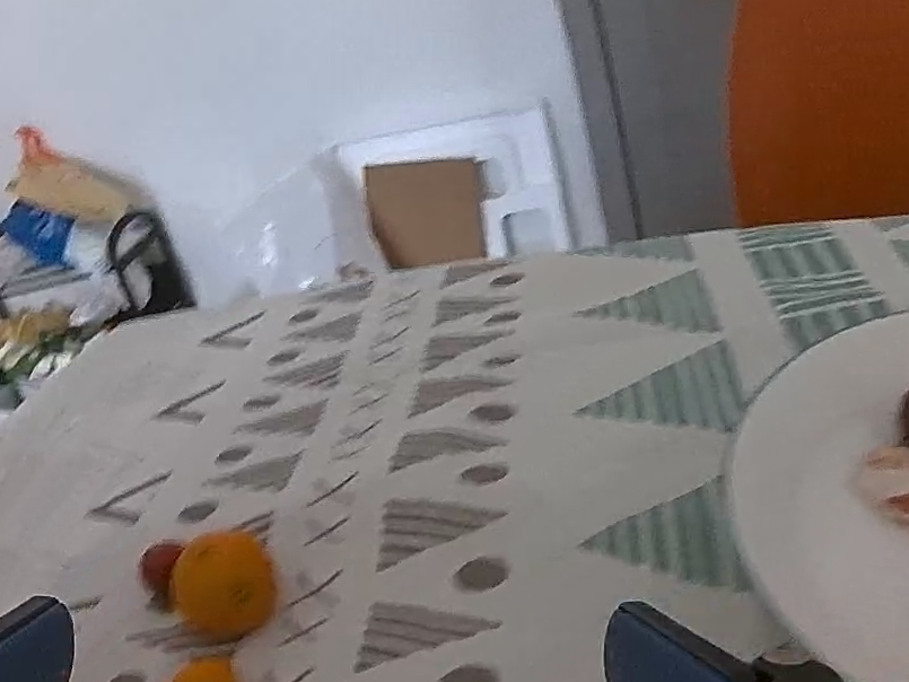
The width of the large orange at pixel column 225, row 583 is 38 millimeters.
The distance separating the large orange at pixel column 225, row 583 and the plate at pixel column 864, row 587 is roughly 212 millimeters.
